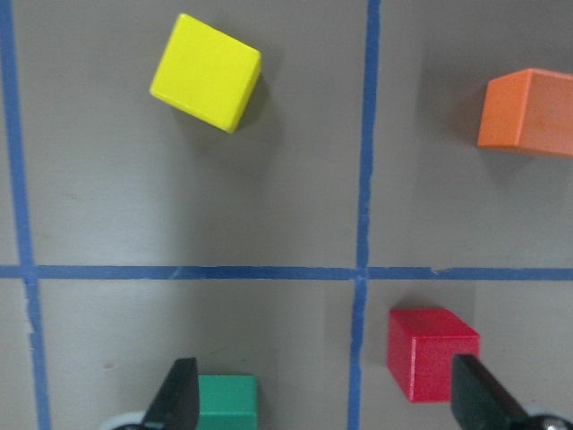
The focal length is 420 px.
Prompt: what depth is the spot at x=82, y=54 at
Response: Approximately 10.8 inches

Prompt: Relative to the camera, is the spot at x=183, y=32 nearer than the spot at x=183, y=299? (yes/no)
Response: Yes

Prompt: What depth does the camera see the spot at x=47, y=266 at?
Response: Approximately 11.6 inches

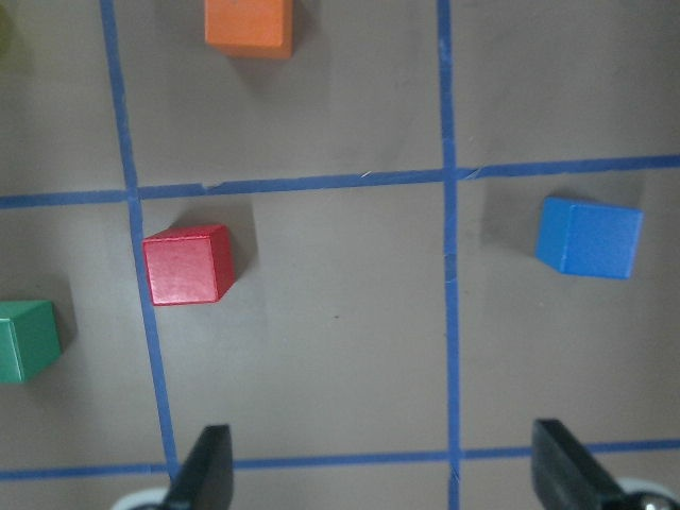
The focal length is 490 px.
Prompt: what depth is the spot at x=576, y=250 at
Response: Approximately 13.2 inches

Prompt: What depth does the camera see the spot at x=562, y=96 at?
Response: Approximately 14.3 inches

